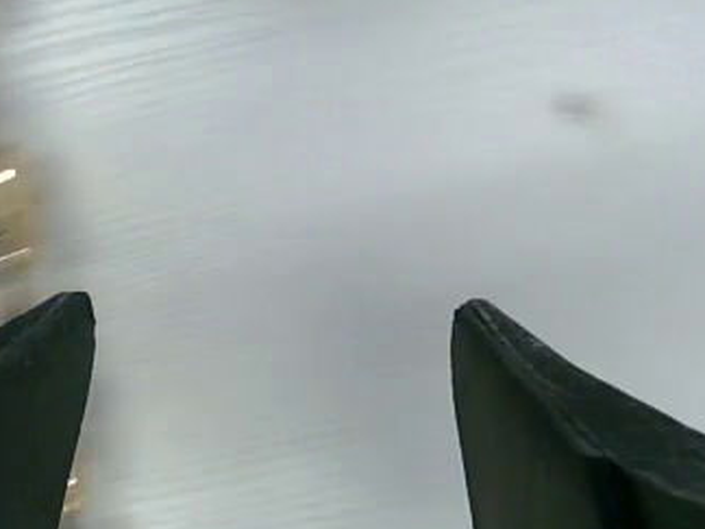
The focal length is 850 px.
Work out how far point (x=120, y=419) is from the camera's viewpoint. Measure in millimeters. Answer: 302 millimeters
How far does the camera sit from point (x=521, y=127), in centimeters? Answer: 31 centimeters
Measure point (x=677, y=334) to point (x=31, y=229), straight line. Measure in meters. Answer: 0.24 meters
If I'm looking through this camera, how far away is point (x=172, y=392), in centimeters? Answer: 30 centimeters
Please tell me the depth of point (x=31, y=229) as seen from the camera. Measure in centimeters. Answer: 29 centimeters
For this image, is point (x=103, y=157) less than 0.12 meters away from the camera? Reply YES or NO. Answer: NO
